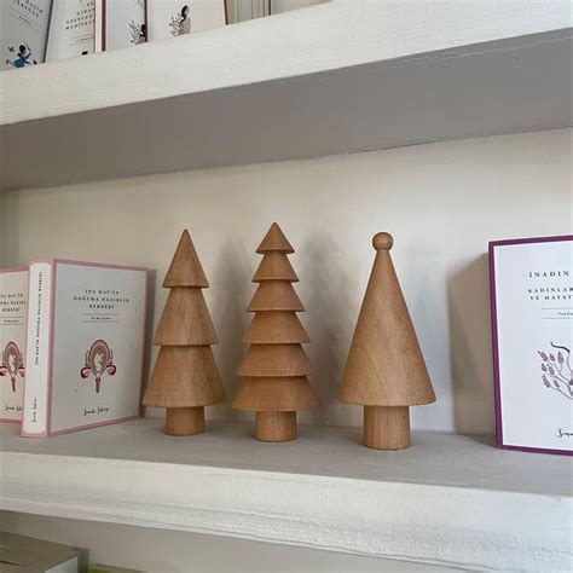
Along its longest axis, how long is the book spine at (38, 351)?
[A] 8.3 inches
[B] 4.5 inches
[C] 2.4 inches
[A] 8.3 inches
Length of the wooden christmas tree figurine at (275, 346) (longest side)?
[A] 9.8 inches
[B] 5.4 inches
[A] 9.8 inches
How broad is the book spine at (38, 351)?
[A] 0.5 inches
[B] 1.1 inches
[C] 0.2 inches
[B] 1.1 inches
